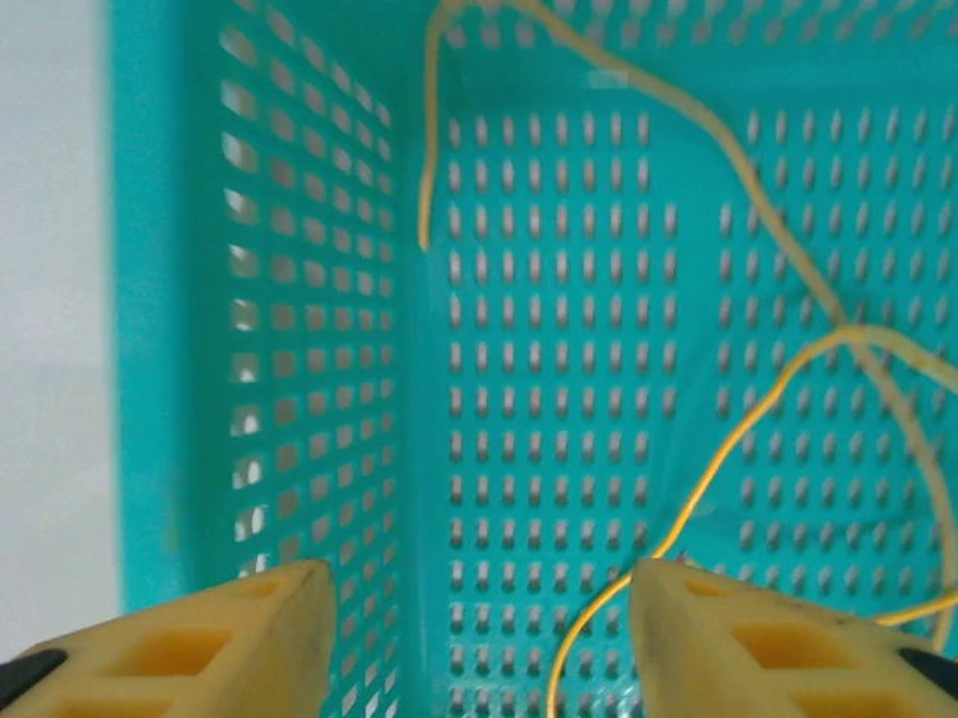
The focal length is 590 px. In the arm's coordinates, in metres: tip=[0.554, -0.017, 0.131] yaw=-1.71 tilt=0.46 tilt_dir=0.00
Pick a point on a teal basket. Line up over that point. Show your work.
Teal basket: at (476, 422)
Spot straight below the gripper: (502, 470)
Offset right in the image ≈ -0.008 m
Offset up in the image ≈ 0.017 m
Image right, in the arm's axes = (cos(yaw), sin(yaw)) = (cos(-1.71), sin(-1.71)) = (-0.139, -0.990)
Image up, in the arm's axes = (-sin(yaw), cos(yaw)) = (0.990, -0.139)
Move = offset right × image right + offset up × image up = -0.008 × (-0.139, -0.990) + 0.017 × (0.990, -0.139) = (0.018, 0.006) m
Goal = tip + move = (0.554, -0.017) + (0.018, 0.006) = (0.572, -0.011) m
Distance to move = √(0.018² + 0.006²) = 0.019 m
Lined up already (within 0.02 m)? 0.019 < 0.02, so yes
